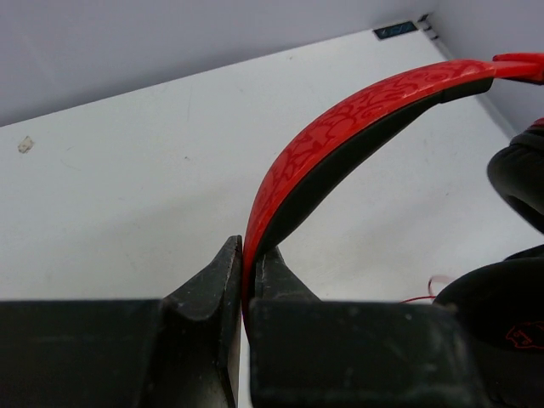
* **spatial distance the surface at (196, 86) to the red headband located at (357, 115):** 58.2 centimeters.
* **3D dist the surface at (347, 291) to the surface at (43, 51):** 57.8 centimeters.
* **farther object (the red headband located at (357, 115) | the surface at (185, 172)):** The surface at (185, 172).
